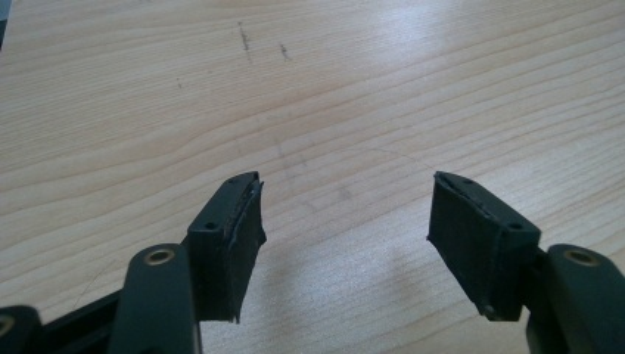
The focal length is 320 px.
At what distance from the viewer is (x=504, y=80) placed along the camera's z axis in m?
0.17

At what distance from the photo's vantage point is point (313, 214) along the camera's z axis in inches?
5.37

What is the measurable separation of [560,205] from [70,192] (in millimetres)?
218

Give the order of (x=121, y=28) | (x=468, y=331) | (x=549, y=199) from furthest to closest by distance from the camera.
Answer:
(x=121, y=28)
(x=549, y=199)
(x=468, y=331)

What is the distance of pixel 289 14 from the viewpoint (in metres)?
0.21

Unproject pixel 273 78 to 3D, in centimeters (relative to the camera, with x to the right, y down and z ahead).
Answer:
(-2.1, -5.4, 17.8)

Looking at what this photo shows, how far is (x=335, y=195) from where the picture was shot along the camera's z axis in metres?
0.14

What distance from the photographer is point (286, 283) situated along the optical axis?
0.401 ft

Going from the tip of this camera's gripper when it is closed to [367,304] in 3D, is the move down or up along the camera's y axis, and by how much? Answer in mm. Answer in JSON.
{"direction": "down", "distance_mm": 41}

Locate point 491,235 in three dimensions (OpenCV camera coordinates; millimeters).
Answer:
(40, 13, 71)

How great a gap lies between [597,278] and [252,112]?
0.15 m

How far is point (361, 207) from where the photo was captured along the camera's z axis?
0.449 ft

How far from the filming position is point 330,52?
0.19 m

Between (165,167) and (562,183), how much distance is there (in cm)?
18.0

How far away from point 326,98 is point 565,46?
0.14 meters

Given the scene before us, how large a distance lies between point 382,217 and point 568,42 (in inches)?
6.24

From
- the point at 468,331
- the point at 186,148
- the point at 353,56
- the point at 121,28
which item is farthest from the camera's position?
the point at 121,28

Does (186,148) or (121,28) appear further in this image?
(121,28)

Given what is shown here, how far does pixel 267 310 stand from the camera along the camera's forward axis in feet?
0.39

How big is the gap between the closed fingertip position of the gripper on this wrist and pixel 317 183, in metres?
0.03

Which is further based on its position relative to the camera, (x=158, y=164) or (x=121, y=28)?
(x=121, y=28)

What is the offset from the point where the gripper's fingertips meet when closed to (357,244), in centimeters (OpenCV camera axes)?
(0.8, 2.1, 1.6)

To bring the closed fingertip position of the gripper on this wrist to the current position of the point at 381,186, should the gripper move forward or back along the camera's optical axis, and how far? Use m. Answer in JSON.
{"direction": "forward", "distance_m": 0.029}

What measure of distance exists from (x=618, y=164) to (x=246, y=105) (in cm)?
17.6

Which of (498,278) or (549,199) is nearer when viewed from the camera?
(498,278)

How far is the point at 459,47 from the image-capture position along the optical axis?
0.18m

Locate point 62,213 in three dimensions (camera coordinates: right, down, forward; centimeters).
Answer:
(-11.2, 1.7, 14.3)
